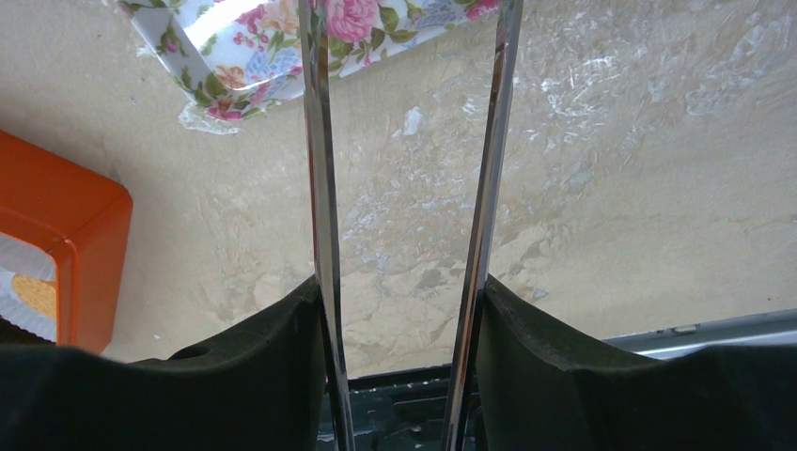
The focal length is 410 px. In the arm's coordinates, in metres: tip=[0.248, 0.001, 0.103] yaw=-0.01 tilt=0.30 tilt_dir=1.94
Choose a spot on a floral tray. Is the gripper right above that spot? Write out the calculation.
Floral tray: at (225, 44)
Spot straight below the gripper: (422, 161)
Error right in the picture ≈ -0.096 m
Error up in the picture ≈ 0.060 m
Picture right, in the arm's axes = (cos(yaw), sin(yaw)) = (cos(-0.01), sin(-0.01)) = (1.000, -0.010)
Picture up, in the arm's axes = (-sin(yaw), cos(yaw)) = (0.010, 1.000)
Move = error right × picture right + error up × picture up = -0.096 × (1.000, -0.010) + 0.060 × (0.010, 1.000) = (-0.095, 0.061) m
New position = tip + move = (0.248, 0.001) + (-0.095, 0.061) = (0.153, 0.062) m
Distance to move = √((-0.095)² + 0.061²) = 0.113 m
Lined up (within 0.02 m)? 0.113 ≥ 0.02, so no
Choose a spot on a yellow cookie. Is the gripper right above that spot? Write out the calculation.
Yellow cookie: at (34, 290)
Spot straight below the gripper: (422, 161)
Error right in the picture ≈ -0.283 m
Error up in the picture ≈ -0.109 m
Picture right, in the arm's axes = (cos(yaw), sin(yaw)) = (cos(-0.01), sin(-0.01)) = (1.000, -0.010)
Picture up, in the arm's axes = (-sin(yaw), cos(yaw)) = (0.010, 1.000)
Move = error right × picture right + error up × picture up = -0.283 × (1.000, -0.010) + (-0.109) × (0.010, 1.000) = (-0.284, -0.106) m
New position = tip + move = (0.248, 0.001) + (-0.284, -0.106) = (-0.036, -0.105) m
Distance to move = √((-0.284)² + (-0.106)²) = 0.303 m
Lined up (within 0.02 m)? 0.303 ≥ 0.02, so no
